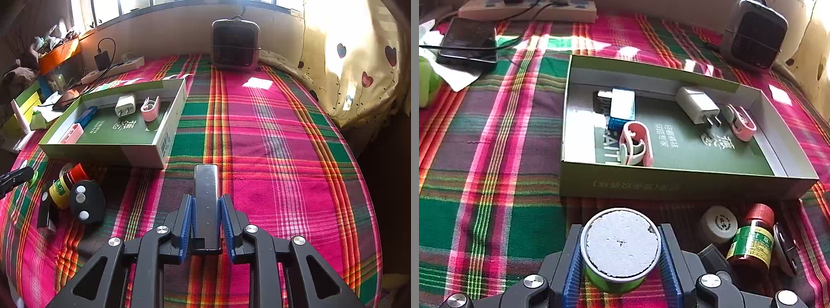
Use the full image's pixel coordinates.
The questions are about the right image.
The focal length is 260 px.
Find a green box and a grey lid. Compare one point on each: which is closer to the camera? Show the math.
Green box: at (687, 184), depth ≈ 17.7 cm
Grey lid: at (620, 245), depth ≈ 10.3 cm
Compare the depths: 10.3 < 17.7
Closer to the camera: grey lid
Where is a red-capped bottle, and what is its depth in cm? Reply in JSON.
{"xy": [752, 241], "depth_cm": 14.8}
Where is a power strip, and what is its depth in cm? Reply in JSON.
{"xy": [529, 10], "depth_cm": 36.9}
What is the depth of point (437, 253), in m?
0.129
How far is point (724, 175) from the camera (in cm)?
17.3
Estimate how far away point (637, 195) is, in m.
0.183
